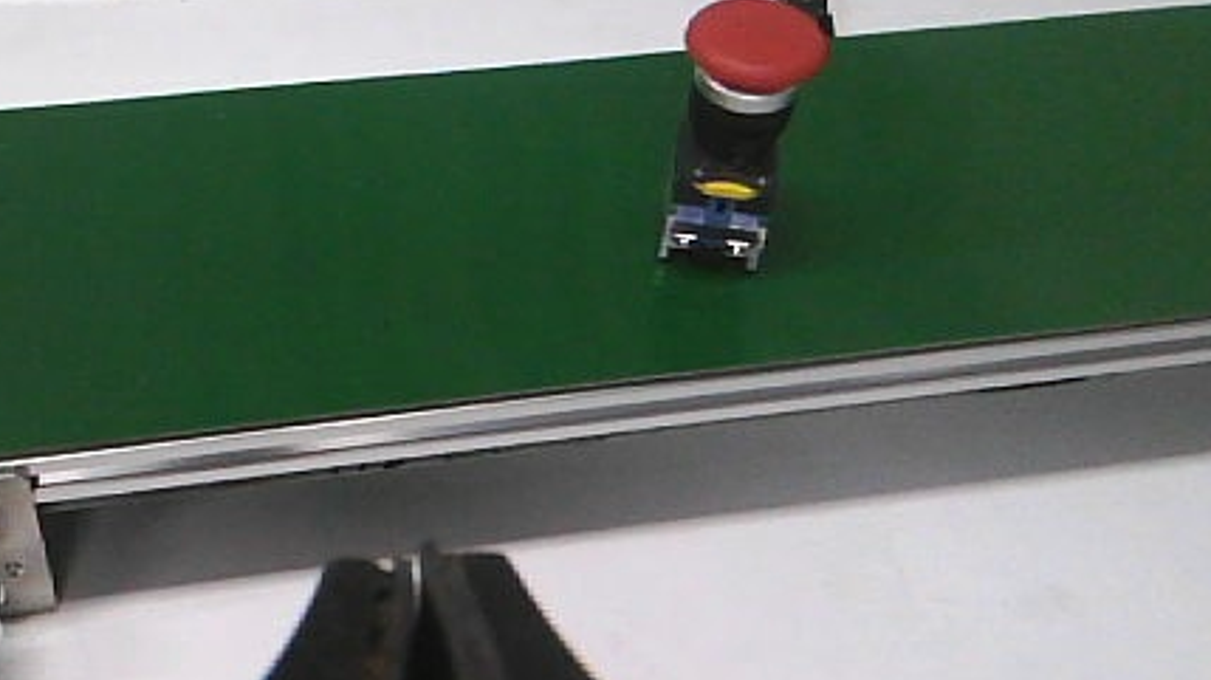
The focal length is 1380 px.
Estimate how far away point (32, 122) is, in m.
0.46
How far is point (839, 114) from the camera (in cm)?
46.8
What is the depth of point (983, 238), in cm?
42.7
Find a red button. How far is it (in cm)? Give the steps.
Position in the image: (760, 46)
Edge pixels: (687, 46), (828, 46)
Span in the image = 828 − 687 = 141 px
Real span ≈ 3.7 cm
Depth = focal length × real span / span in the image = 1380 × 3.7 / 141 = 36.2 cm
